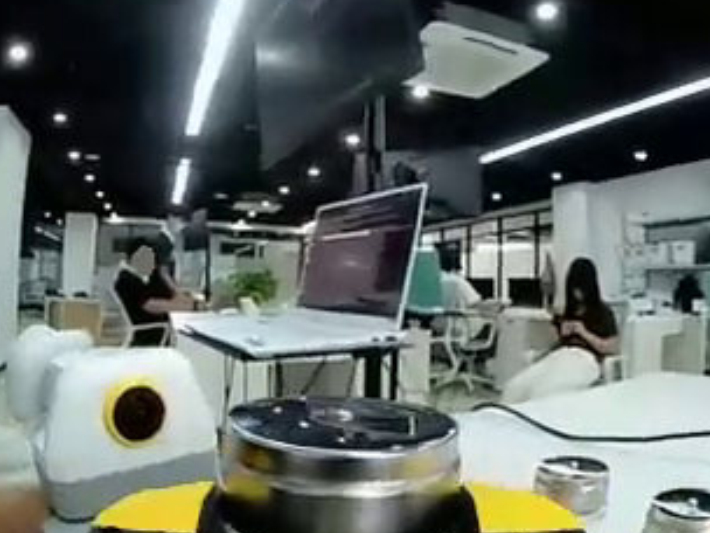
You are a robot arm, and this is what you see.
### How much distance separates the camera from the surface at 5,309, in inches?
164.8

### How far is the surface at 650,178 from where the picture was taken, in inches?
184.7

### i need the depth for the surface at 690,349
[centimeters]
325.5

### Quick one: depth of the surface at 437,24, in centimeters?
269.4

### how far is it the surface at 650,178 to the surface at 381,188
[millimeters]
5005

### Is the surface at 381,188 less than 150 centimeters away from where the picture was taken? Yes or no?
Yes.

